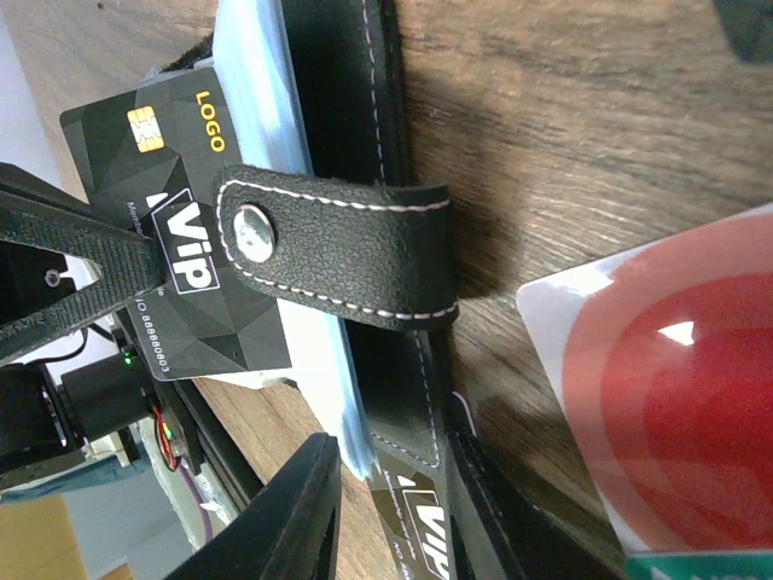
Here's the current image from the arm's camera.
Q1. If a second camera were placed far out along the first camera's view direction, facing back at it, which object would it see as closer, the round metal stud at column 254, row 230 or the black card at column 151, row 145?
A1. The black card

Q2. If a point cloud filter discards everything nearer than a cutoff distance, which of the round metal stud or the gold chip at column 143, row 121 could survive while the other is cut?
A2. The gold chip

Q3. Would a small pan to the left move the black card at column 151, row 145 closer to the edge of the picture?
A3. No

